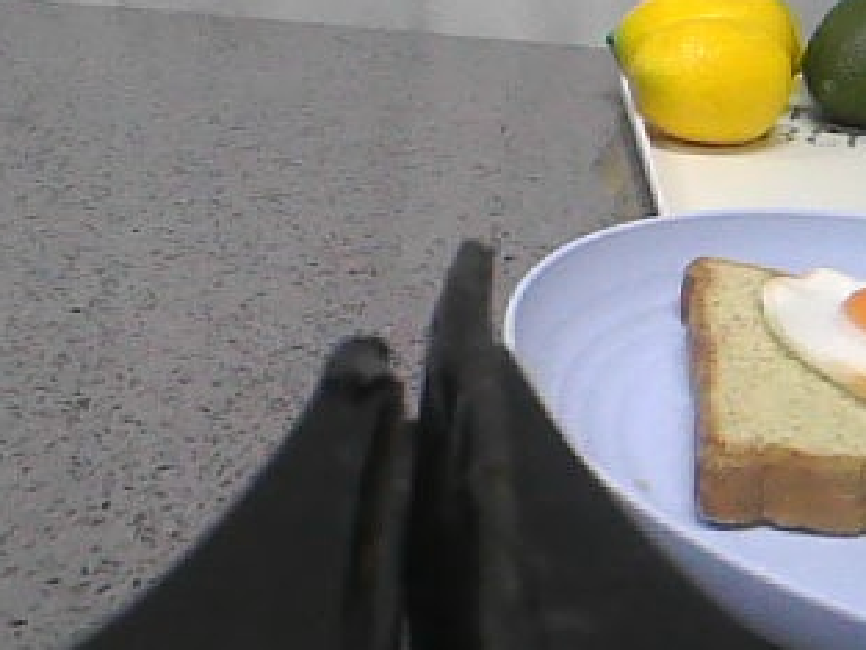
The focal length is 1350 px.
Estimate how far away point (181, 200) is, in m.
0.50
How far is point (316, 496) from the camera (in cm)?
9.0
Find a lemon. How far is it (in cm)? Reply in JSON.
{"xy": [706, 78], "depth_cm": 57.7}
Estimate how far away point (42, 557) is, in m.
0.28
